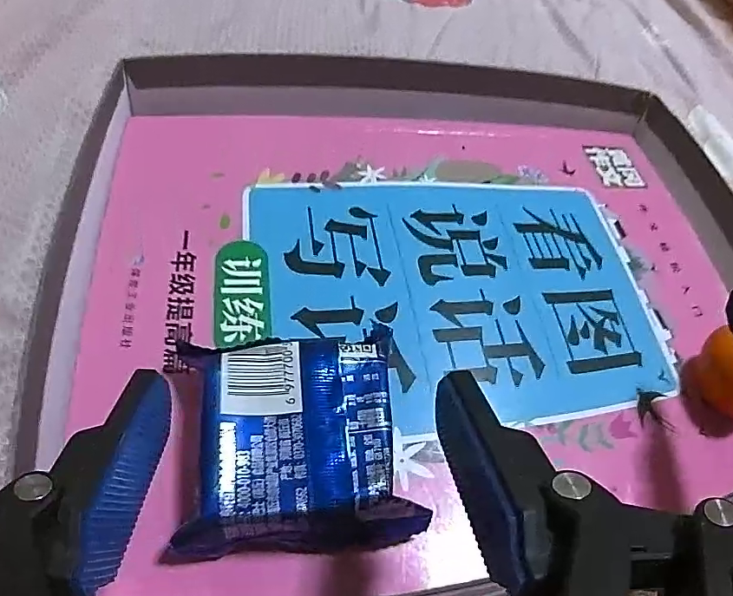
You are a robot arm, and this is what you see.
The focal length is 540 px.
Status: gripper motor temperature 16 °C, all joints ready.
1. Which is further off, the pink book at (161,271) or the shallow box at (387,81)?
The shallow box
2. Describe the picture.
An open gripper is positioned around a shiny blue packet lying on a pink book with Chinese text inside a shallow box, with a round orange object at the right edge.
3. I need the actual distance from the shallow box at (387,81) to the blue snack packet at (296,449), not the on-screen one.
18.9 cm
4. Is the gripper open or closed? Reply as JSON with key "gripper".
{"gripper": "open"}
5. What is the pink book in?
A shallow box
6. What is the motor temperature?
16 °C
